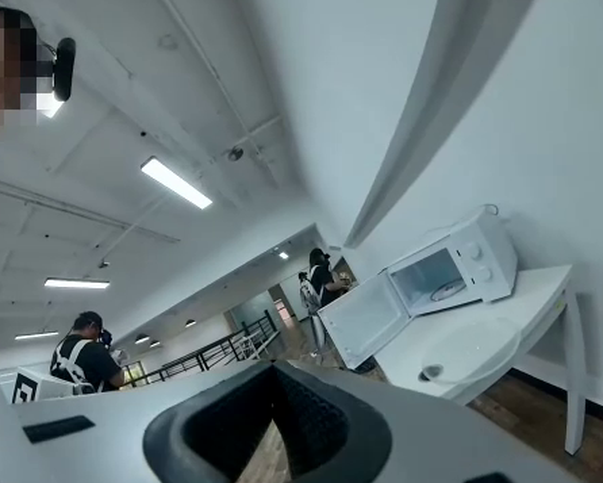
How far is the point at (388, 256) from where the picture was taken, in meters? 2.233 meters
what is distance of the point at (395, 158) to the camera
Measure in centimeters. 113.0 centimeters
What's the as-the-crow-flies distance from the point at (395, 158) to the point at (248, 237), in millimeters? 3299 millimeters
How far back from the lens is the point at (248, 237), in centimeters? 398.3 centimeters
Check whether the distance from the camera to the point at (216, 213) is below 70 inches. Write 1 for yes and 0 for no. 0
